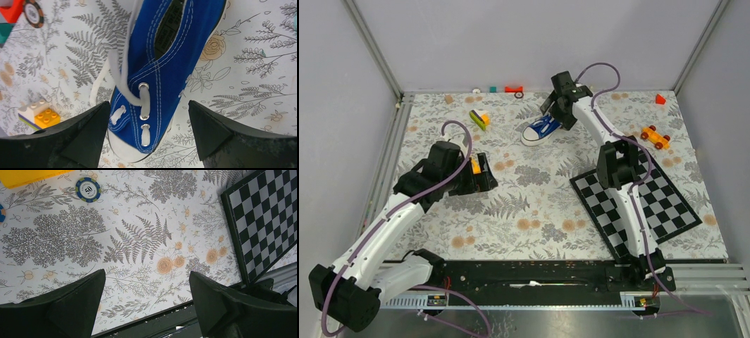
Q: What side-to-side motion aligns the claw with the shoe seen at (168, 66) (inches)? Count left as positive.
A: -0.6
